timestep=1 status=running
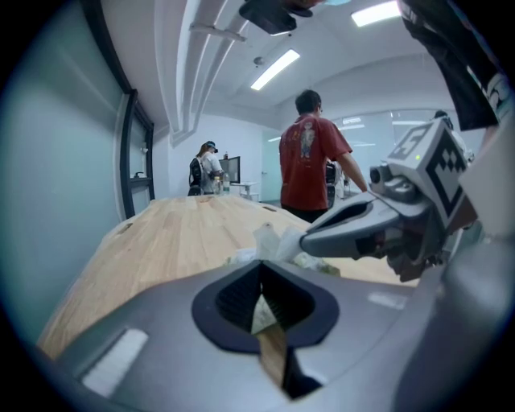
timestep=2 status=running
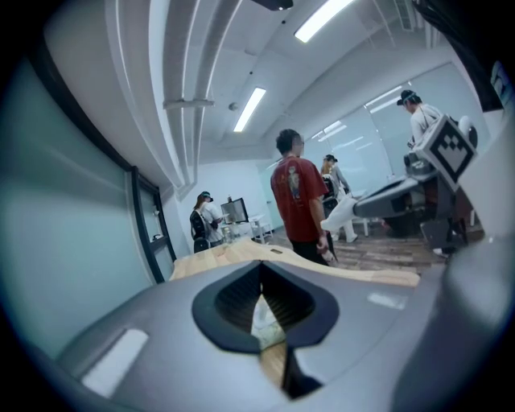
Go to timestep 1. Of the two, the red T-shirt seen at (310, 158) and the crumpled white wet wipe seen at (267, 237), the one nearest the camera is the crumpled white wet wipe.
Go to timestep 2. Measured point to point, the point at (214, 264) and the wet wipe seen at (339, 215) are 0.82 m apart.
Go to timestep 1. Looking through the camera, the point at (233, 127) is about 2.99 m away.
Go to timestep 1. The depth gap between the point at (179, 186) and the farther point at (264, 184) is 1.30 m.
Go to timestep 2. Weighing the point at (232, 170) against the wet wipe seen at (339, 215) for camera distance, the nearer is the wet wipe seen at (339, 215).
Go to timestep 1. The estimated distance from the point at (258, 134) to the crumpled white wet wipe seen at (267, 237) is 3.89 m.
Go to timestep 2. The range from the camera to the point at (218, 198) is 3.23 m.
